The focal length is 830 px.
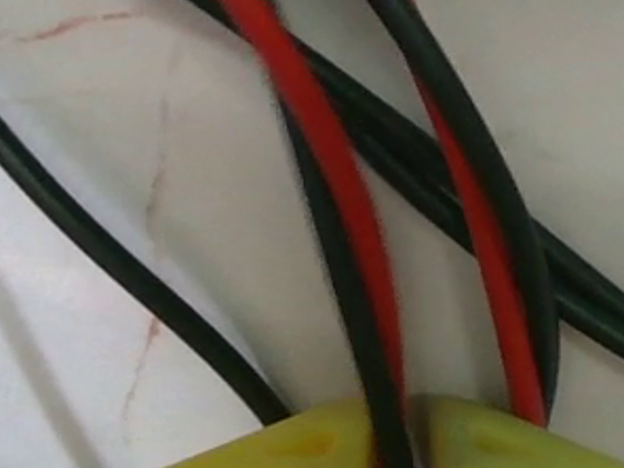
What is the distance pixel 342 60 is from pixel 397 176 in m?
0.01

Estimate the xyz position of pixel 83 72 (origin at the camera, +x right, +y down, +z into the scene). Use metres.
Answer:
(-0.024, -0.017, 0.089)

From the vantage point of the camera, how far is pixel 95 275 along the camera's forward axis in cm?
9.6

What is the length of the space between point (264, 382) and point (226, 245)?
0.053 feet

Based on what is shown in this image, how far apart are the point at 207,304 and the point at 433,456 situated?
0.03 m

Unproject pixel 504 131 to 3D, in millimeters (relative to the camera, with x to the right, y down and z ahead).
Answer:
(20, -10, 82)

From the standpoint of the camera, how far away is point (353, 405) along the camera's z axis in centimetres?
9.0

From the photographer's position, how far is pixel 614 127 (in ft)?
0.26

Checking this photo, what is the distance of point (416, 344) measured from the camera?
9.1 cm

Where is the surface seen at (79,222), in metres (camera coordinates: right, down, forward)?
(-0.025, -0.001, 0.092)

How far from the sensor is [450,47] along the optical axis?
0.08 meters

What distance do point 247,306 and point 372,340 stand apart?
16 millimetres

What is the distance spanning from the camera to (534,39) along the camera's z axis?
0.08m

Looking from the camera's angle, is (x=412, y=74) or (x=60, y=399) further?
(x=60, y=399)

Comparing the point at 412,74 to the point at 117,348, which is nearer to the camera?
the point at 412,74

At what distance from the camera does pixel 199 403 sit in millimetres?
99

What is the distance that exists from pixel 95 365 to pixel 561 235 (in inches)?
2.16

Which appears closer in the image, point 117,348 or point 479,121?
point 479,121

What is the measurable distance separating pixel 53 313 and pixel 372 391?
0.04m

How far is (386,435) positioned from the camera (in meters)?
0.09

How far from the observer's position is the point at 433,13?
8.0cm
